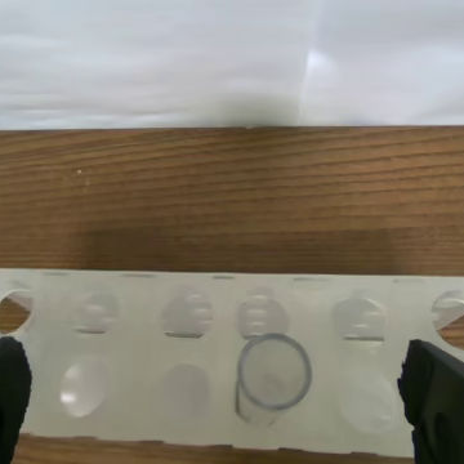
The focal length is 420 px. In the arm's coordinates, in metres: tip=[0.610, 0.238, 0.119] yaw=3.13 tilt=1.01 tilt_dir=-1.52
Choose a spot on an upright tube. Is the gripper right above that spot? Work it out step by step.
Upright tube: at (270, 374)
Where the gripper would land: (225, 392)
Gap right in the image ≈ 0.014 m
Gap up in the image ≈ 0.006 m
Image right, in the arm's axes = (cos(yaw), sin(yaw)) = (cos(3.13), sin(3.13)) = (-1.000, 0.012)
Image up, in the arm's axes = (-sin(yaw), cos(yaw)) = (-0.012, -1.000)
Move = gap right × image right + gap up × image up = 0.014 × (-1.000, 0.012) + 0.006 × (-0.012, -1.000) = (-0.014, -0.006) m
Goal = tip + move = (0.610, 0.238) + (-0.014, -0.006) = (0.596, 0.232) m
Distance to move = √((-0.014)² + (-0.006)²) = 0.015 m
Lined up (within 0.02 m)? 0.015 < 0.02, so yes
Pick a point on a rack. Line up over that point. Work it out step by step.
Rack: at (125, 313)
Where the gripper would land: (225, 392)
Gap right in the image ≈ -0.033 m
Gap up in the image ≈ 0.025 m
Image right, in the arm's axes = (cos(yaw), sin(yaw)) = (cos(3.13), sin(3.13)) = (-1.000, 0.012)
Image up, in the arm's axes = (-sin(yaw), cos(yaw)) = (-0.012, -1.000)
Move = gap right × image right + gap up × image up = -0.033 × (-1.000, 0.012) + 0.025 × (-0.012, -1.000) = (0.033, -0.025) m
Goal = tip + move = (0.610, 0.238) + (0.033, -0.025) = (0.643, 0.213) m
Distance to move = √(0.033² + (-0.025)²) = 0.041 m
Lined up to begin with (within 0.02 m)? 0.041 ≥ 0.02, so no
